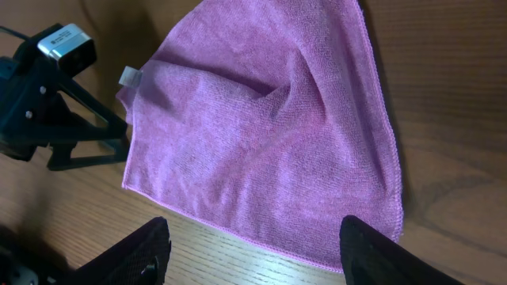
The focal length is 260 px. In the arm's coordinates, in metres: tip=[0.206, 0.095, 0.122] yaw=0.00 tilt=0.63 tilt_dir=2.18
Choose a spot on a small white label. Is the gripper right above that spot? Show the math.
Small white label: at (128, 76)
Going straight down, the gripper lands at: (312, 194)
Gap right in the picture ≈ -0.183 m
Gap up in the picture ≈ 0.115 m
Picture right, in the arm's axes = (cos(yaw), sin(yaw)) = (cos(0.00), sin(0.00)) = (1.000, 0.000)
Picture up, in the arm's axes = (-sin(yaw), cos(yaw)) = (0.000, 1.000)
Move = gap right × picture right + gap up × picture up = -0.183 × (1.000, 0.000) + 0.115 × (0.000, 1.000) = (-0.183, 0.115) m
Target = tip + move = (0.206, 0.095) + (-0.183, 0.115) = (0.023, 0.210) m
Length of the move = √((-0.183)² + 0.115²) = 0.216 m
Lined up (within 0.02 m)? 0.216 ≥ 0.02, so no
